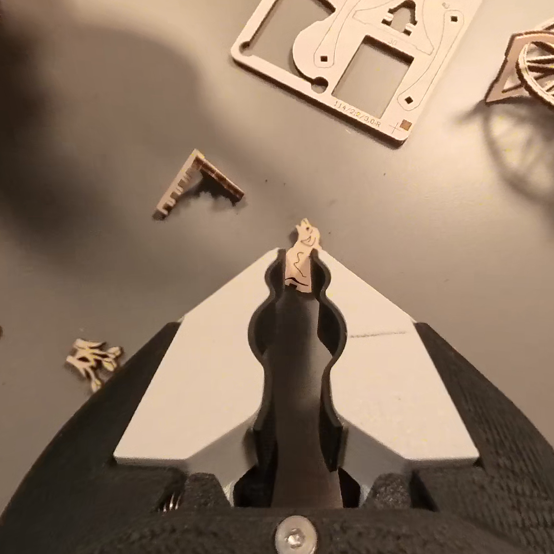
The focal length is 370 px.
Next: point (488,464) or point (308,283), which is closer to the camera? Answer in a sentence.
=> Looking at point (488,464) and point (308,283), the camera sits closer to point (488,464).
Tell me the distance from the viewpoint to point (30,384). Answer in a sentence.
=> From the viewpoint of this photo, point (30,384) is 0.155 m away.
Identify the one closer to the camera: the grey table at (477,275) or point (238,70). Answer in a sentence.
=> Between the grey table at (477,275) and point (238,70), the lens is nearest to the grey table at (477,275).
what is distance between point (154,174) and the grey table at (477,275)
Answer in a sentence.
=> As the crow flies, point (154,174) to the grey table at (477,275) is 0.147 m.
